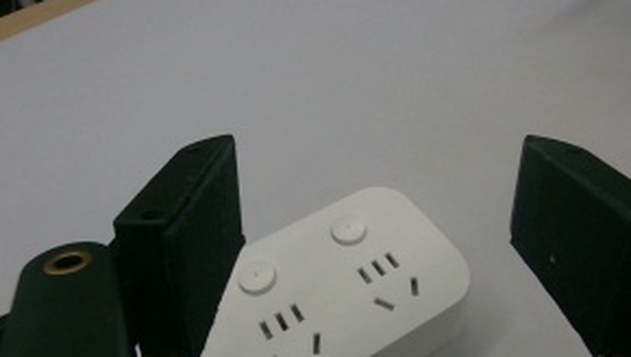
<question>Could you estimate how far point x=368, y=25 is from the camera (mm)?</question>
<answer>Looks like 379 mm.</answer>
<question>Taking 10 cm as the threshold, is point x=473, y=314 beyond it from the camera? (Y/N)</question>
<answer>Y</answer>
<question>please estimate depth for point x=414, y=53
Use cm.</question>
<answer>Its depth is about 34.3 cm.</answer>
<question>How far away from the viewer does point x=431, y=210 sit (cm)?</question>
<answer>I'd estimate 24.1 cm.</answer>
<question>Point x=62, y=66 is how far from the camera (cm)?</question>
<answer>39.4 cm or so.</answer>
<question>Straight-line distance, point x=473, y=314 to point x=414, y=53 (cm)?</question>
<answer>Straight line: 20.8 cm.</answer>
